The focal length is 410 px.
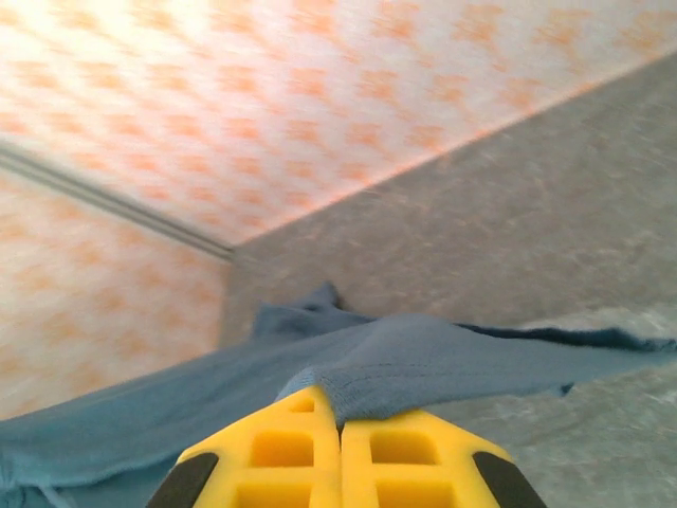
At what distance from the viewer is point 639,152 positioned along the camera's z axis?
45.5 centimetres

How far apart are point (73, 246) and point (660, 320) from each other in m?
0.880

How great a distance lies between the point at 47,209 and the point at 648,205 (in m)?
0.908

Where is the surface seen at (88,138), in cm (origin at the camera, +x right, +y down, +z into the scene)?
(-41.9, -18.5, 67.4)

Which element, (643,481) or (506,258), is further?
(506,258)

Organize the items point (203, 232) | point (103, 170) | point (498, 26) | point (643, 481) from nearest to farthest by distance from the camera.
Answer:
point (643, 481) < point (498, 26) < point (103, 170) < point (203, 232)

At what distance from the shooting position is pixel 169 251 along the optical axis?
0.902 m

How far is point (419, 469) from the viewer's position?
5.9cm

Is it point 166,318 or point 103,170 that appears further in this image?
point 166,318

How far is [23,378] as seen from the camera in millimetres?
649

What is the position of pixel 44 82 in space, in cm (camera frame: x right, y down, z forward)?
(-41.6, -23.5, 57.2)

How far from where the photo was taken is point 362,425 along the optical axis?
0.235ft

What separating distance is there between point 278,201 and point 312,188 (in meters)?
0.084

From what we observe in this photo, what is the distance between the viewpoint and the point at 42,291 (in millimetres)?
700

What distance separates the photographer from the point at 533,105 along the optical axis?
56.1cm

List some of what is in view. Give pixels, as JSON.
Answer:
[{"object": "t-shirt", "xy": [423, 355]}]

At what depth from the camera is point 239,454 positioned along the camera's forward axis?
0.063 meters

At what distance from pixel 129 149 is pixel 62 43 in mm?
200
